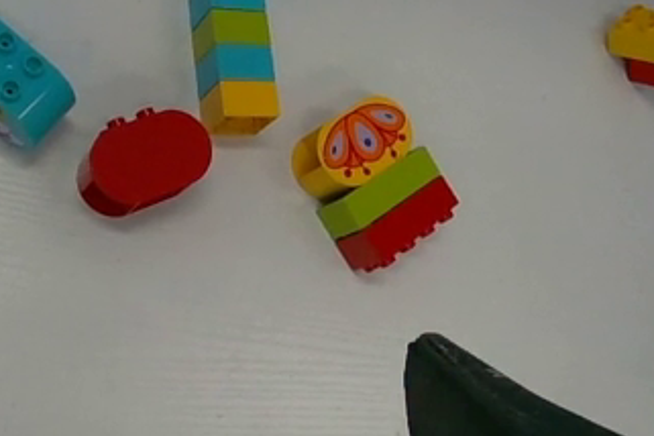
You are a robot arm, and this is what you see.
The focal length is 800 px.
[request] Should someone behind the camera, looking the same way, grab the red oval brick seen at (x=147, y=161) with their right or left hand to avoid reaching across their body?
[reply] Left
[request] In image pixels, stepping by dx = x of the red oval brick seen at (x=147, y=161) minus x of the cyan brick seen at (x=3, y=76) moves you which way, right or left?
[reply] Right
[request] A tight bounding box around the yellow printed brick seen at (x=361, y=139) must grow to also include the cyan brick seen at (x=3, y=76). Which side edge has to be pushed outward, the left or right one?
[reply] Left
